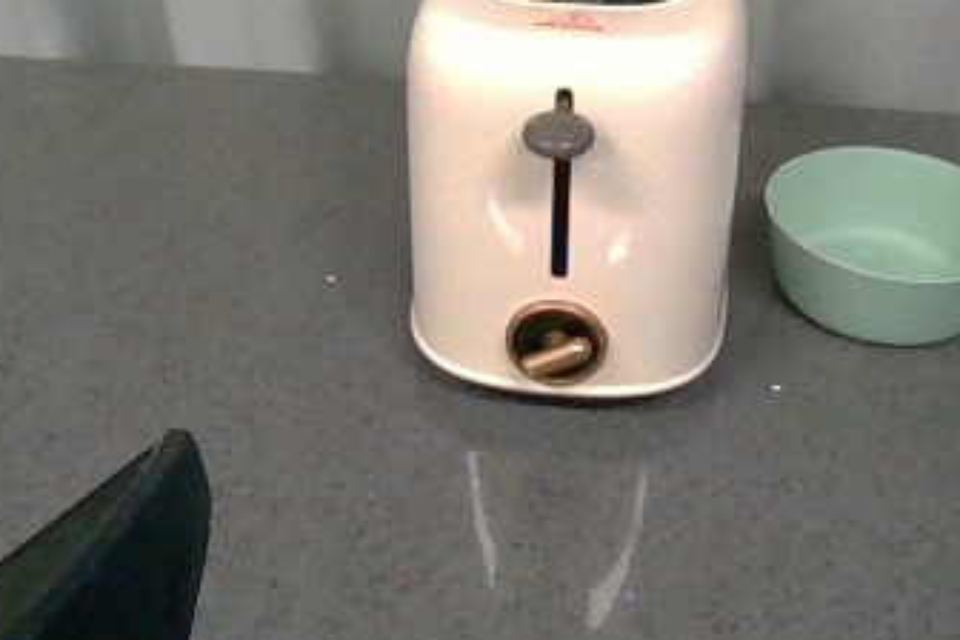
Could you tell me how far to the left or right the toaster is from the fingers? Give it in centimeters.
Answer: 0.1 centimetres to the left
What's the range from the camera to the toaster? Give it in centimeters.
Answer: 38.1 centimetres
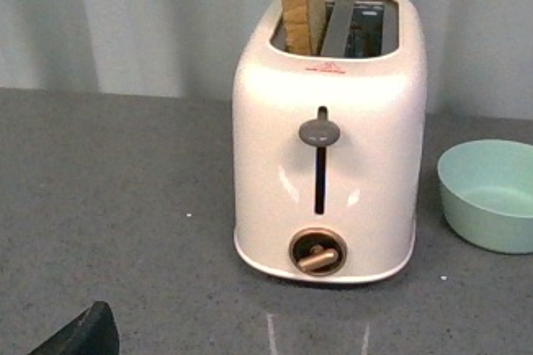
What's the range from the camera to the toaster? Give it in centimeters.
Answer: 38.5 centimetres
